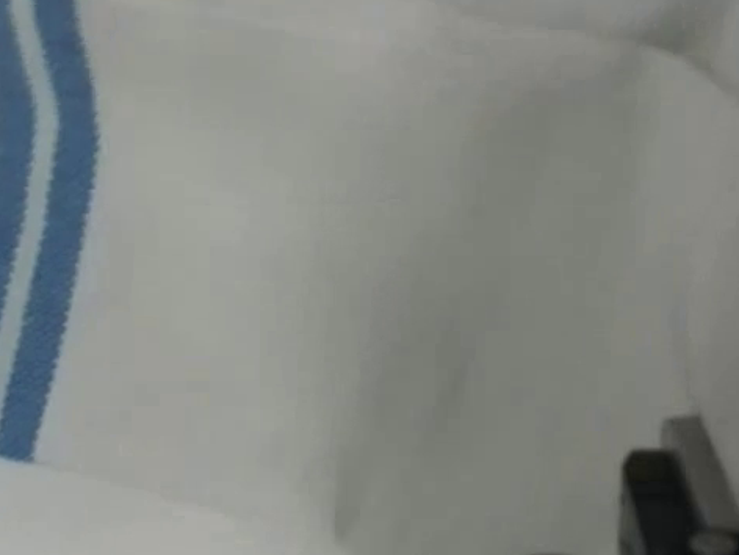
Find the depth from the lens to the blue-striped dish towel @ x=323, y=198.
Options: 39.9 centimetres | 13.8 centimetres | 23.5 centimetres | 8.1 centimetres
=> 23.5 centimetres
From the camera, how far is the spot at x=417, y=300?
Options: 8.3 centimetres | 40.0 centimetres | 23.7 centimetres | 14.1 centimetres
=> 23.7 centimetres
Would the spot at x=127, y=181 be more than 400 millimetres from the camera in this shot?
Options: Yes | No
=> No
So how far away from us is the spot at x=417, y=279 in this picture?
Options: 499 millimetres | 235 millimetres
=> 235 millimetres
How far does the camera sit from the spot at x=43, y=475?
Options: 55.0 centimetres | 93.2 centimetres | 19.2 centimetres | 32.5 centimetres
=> 32.5 centimetres
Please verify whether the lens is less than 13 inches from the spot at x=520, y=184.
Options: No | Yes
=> Yes
